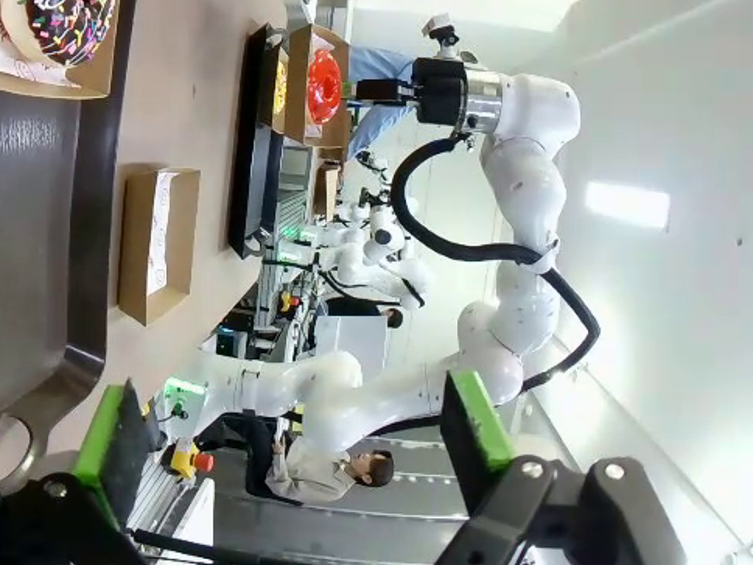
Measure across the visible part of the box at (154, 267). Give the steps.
True size ~ 15.8 cm
Opposite edges: (150, 322), (163, 168)
Size in the image = sqrt((163 - 150)**2 + (322 - 168)**2) = 155 px
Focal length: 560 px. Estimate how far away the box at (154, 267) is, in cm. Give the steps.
Depth = focal length * true size / size in the image = 560 * 15.8 / 155 = 57.1 cm
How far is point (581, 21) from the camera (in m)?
3.652
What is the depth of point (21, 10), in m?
0.249
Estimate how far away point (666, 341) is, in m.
2.316
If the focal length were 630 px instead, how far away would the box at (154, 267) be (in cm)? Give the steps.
Depth = focal length * true size / size in the image = 630 * 15.8 / 155 = 64.2 cm
